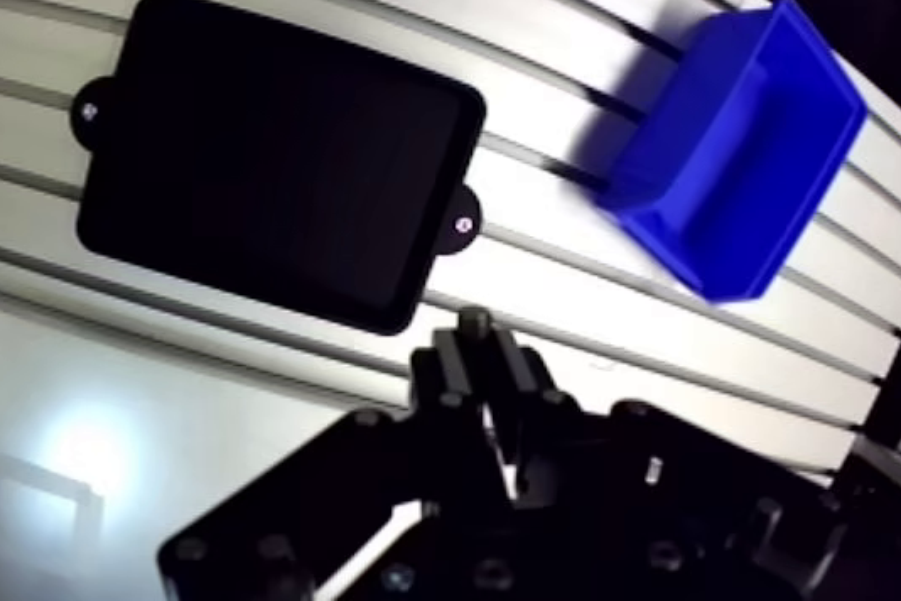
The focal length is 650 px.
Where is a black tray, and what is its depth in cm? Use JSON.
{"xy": [272, 159], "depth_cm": 34.3}
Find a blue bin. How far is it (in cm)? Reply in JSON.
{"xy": [734, 151], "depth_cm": 38.0}
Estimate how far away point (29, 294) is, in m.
0.36
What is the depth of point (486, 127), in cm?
36.1
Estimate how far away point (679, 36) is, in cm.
35.4
